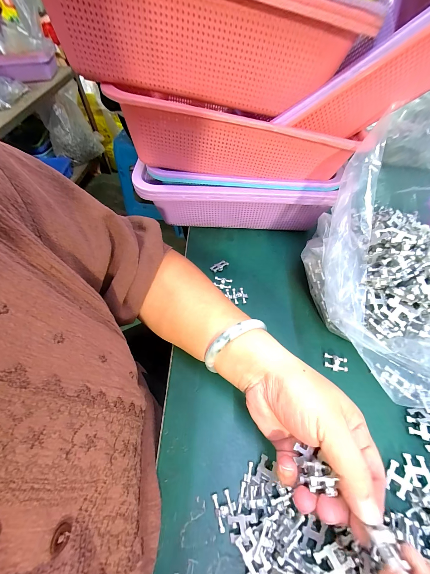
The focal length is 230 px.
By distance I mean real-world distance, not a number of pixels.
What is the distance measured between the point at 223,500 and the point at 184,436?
59 millimetres

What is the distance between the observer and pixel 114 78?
221 millimetres

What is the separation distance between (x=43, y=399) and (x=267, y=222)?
33.7 cm

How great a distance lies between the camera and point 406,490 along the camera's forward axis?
19.8 centimetres

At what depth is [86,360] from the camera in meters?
0.16

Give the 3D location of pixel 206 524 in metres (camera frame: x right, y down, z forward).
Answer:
(-0.007, 0.196, 0.192)

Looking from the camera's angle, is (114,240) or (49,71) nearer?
(114,240)

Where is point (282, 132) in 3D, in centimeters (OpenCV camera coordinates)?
(7.0, -15.9, 24.1)

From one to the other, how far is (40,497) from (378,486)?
0.21 m

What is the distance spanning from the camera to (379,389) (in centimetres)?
25.2

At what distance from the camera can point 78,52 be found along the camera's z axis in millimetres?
201

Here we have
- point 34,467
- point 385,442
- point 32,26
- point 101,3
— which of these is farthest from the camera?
point 32,26

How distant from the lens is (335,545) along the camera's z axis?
0.18 m

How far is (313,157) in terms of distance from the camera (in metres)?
0.27

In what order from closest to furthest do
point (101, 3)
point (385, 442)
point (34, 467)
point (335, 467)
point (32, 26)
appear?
point (34, 467)
point (335, 467)
point (101, 3)
point (385, 442)
point (32, 26)

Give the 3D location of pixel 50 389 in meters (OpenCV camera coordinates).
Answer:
(-0.095, 0.059, 0.134)

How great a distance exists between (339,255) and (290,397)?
0.500 ft

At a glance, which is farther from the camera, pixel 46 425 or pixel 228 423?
pixel 228 423

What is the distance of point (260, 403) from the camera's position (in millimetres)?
181

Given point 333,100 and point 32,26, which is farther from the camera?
point 32,26

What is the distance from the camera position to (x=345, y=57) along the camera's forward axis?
225 millimetres

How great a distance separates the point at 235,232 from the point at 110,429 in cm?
31.1

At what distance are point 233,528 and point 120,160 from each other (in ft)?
4.03
